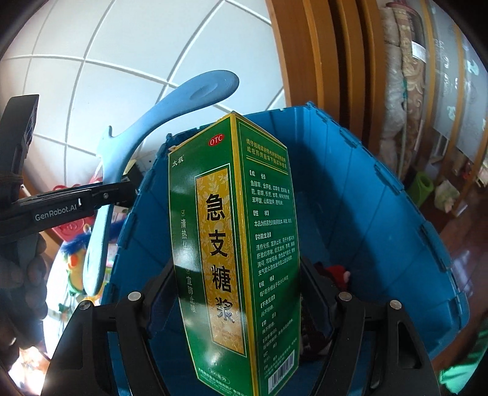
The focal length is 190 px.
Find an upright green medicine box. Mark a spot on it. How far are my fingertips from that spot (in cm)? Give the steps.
Where the fingertips would meet: pixel (241, 260), depth ≈ 12.9 cm
Upright green medicine box: pixel (235, 243), depth ≈ 7.4 cm
Ahead = object depth - fingertip depth = 7.4 - 12.9 = -5.5 cm
Right of the fingertips ≈ -0.3 cm
Down from the fingertips ≈ -2.2 cm
Distance = √(ahead² + right² + down²) = √((-5.5)² + (-0.3)² + (-2.2)²) = 5.9 cm
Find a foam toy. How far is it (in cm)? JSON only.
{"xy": [171, 103], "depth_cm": 15.3}
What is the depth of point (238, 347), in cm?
6.8
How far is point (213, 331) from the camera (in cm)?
7.8
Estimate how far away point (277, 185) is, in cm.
9.8
